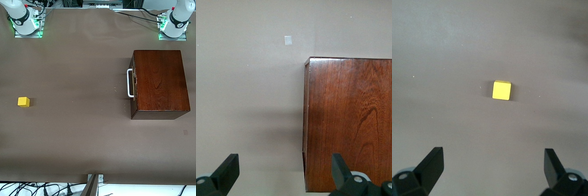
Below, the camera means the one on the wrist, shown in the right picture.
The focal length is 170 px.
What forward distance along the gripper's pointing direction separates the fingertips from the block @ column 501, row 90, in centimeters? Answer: 34.5 cm
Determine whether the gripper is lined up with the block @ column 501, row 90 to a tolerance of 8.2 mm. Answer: No
